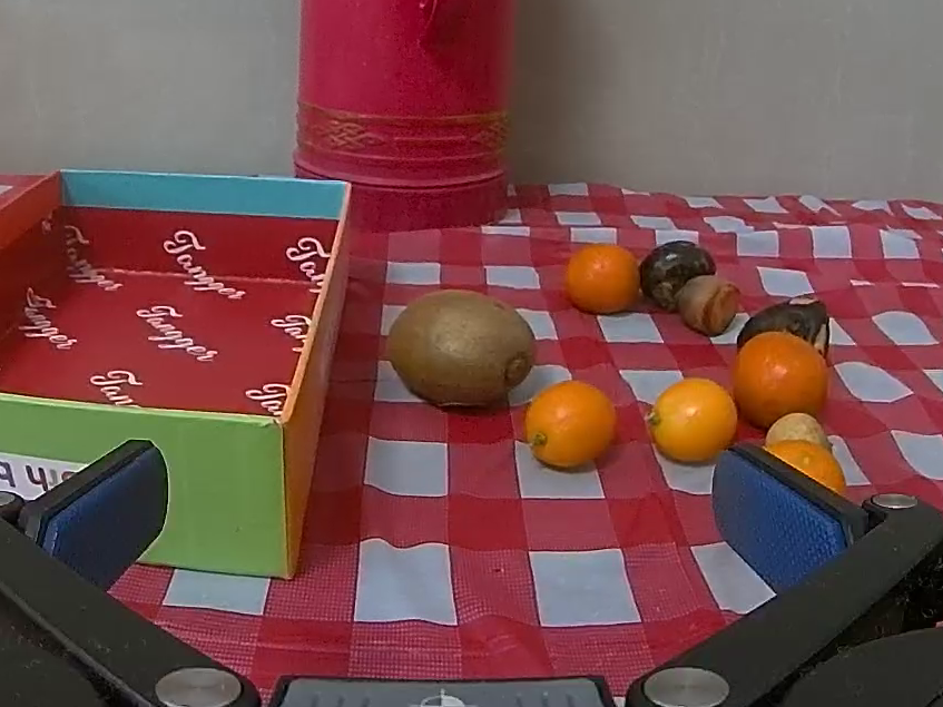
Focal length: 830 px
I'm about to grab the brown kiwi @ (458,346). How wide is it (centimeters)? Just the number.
6.1
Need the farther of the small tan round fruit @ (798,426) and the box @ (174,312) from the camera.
box
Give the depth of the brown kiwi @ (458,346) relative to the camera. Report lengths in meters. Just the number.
0.331
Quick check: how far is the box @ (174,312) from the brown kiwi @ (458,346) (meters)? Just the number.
0.162
